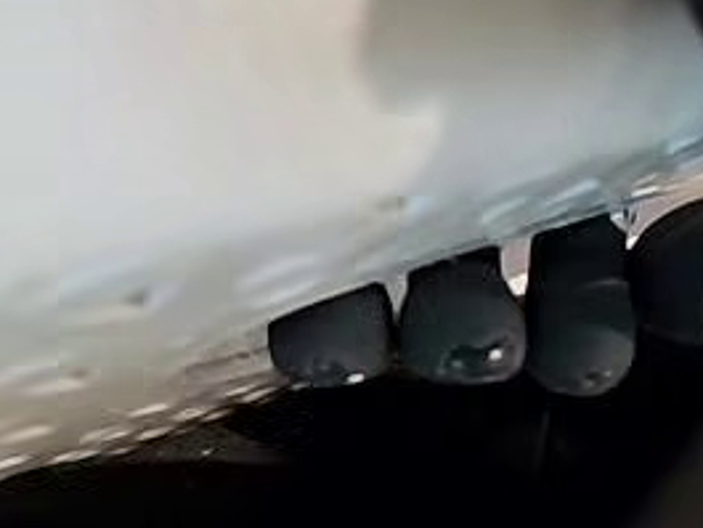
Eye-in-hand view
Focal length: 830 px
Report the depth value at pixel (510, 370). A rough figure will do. 4in
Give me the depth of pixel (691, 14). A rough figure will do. 3in
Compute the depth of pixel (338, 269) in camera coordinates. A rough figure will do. 3in
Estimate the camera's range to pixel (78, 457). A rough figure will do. 6in
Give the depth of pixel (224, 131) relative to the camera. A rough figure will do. 2in
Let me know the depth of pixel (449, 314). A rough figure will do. 4in
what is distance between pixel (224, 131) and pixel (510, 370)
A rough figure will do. 2in
